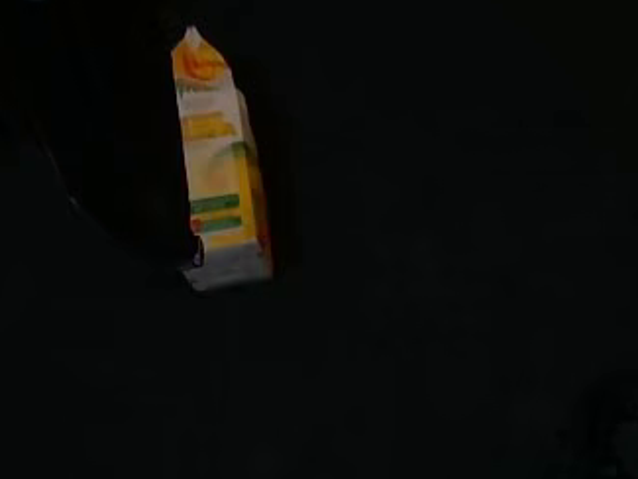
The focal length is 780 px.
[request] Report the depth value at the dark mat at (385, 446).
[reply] 59.1 centimeters.
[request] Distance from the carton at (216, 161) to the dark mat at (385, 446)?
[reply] 26.0 centimeters.
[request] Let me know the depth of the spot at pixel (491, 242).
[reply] 64.9 centimeters.
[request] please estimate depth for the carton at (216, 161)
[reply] 63.5 centimeters.
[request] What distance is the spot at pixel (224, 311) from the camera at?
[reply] 66.2 centimeters.
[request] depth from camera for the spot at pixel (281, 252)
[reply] 67.7 centimeters.
